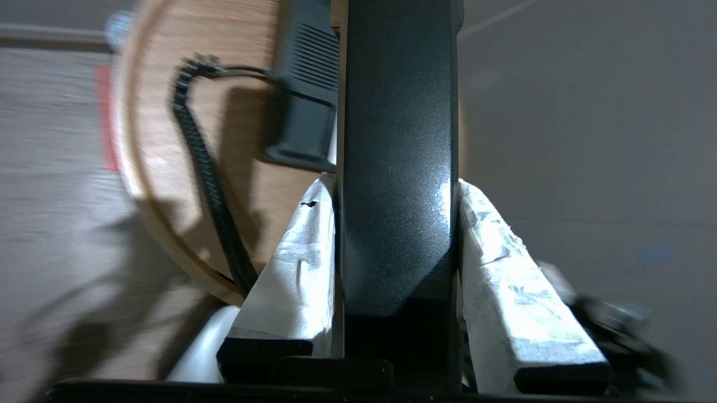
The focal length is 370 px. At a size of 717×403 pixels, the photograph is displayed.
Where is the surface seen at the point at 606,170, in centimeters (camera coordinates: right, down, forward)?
(50.9, -7.4, 74.7)

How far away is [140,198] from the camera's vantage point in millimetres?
288

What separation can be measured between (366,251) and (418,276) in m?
0.015

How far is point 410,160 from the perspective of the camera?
0.096 m

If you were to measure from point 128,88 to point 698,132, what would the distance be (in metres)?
0.829

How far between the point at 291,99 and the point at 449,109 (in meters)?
0.252

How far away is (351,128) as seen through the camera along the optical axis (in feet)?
0.318

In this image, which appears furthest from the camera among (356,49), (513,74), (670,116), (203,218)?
(513,74)

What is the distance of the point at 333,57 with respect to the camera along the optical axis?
33.8 cm

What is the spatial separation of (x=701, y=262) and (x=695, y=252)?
0.69 inches

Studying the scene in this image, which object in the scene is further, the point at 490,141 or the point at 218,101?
the point at 490,141

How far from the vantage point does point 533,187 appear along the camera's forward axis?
890 millimetres

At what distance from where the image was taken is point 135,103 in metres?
0.301

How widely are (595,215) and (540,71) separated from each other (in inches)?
13.49

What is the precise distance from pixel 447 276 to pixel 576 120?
0.843 metres

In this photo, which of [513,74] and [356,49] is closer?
[356,49]

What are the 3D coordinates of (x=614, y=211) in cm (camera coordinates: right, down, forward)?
(51.2, 1.2, 72.8)

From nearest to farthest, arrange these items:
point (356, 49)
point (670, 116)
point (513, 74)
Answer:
point (356, 49), point (670, 116), point (513, 74)

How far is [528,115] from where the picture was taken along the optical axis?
86.6cm

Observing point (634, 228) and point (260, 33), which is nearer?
point (260, 33)

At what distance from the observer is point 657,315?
0.640 meters

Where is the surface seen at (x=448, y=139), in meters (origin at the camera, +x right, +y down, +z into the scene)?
(0.023, -0.018, 0.096)

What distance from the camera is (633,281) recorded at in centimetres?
67.8
